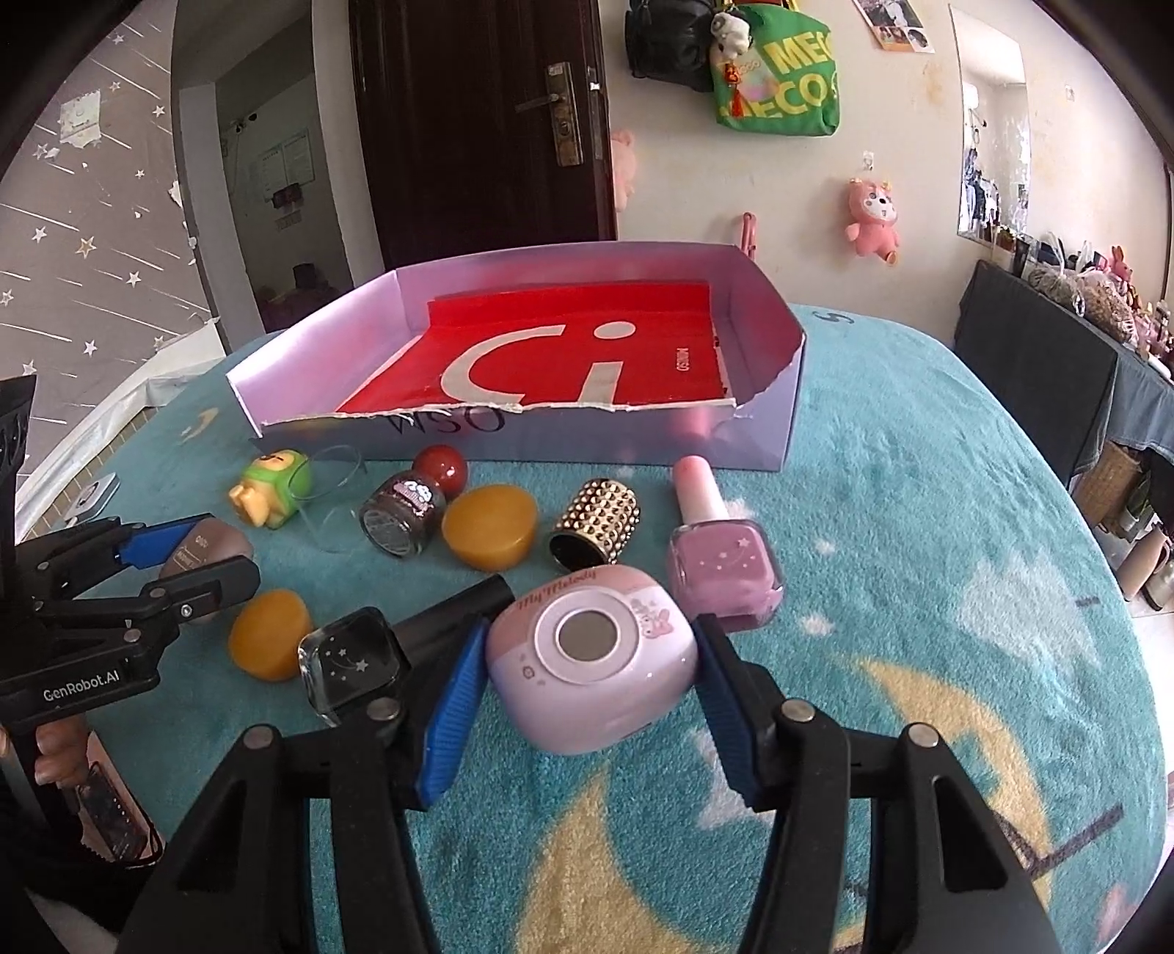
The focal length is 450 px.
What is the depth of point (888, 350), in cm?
29.9
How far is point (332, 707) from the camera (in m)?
0.11
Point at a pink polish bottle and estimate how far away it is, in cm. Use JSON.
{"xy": [723, 569], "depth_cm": 13.2}
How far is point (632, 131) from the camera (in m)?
0.88
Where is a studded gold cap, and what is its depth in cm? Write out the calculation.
Location: (595, 525)
Opposite edges: (565, 508), (625, 545)
Span in pixels = √((625 - 565)² + (545 - 508)²) = 70 px
Actual span ≈ 2.4 cm
Distance from the camera = focal length × actual span / span in pixels = 450 × 2.4 / 70 = 15.4 cm
